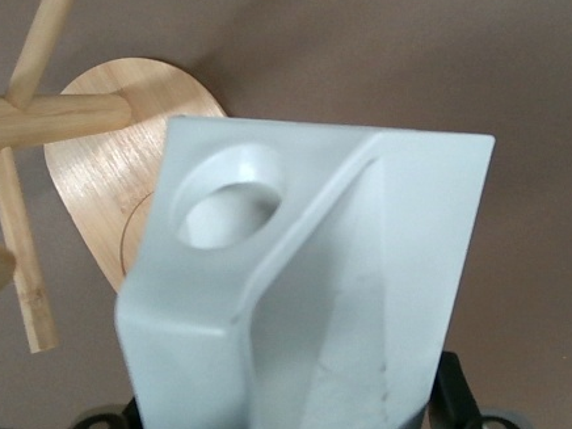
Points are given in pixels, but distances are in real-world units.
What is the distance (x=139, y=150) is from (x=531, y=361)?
34.3 cm

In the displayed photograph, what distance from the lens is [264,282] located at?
96mm

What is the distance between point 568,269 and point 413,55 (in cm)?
20.5

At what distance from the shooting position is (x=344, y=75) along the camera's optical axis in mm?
353

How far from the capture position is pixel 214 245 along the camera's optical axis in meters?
0.107

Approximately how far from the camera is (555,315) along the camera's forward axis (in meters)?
0.385

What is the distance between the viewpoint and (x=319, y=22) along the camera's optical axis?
13.62 inches

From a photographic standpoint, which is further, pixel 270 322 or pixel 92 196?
pixel 92 196

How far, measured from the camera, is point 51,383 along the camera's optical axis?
1.391 ft

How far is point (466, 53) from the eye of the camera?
0.344m

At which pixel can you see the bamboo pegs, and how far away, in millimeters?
(12, 129), 224 millimeters

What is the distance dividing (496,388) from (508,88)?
24.1 cm

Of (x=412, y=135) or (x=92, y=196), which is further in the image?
(x=92, y=196)

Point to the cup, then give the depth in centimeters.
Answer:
(312, 311), 13.0 centimeters

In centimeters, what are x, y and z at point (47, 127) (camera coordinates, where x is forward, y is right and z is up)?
(25.3, -11.2, 4.2)

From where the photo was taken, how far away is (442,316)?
0.507 ft

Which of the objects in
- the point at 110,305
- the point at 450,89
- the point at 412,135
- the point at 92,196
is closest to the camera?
the point at 412,135

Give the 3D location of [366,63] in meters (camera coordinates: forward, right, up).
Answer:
(0.350, 0.057, 0.106)
